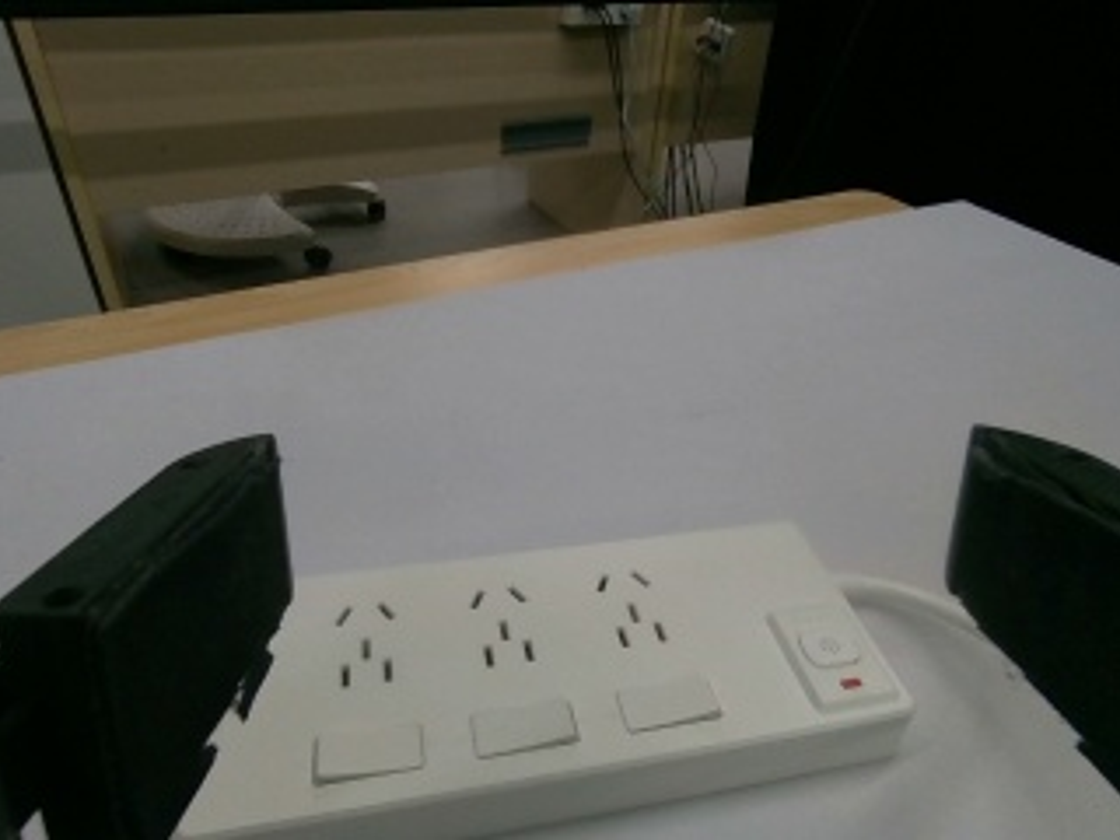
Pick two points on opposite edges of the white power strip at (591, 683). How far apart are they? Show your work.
Physical size ≈ 19.7 cm
Edges: (244, 724), (877, 650)
Size in the image = √((877 - 244)² + (724 - 650)²) = 637 px
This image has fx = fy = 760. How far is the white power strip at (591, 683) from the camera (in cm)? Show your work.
Distance = focal length × physical size / size in the image = 760 × 19.7 / 637 = 23.5 cm
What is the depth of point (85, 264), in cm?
129.4
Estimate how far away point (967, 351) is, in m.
0.46
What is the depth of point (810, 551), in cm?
28.3
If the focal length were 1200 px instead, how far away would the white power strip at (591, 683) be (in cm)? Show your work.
Distance = focal length × physical size / size in the image = 1200 × 19.7 / 637 = 37.1 cm
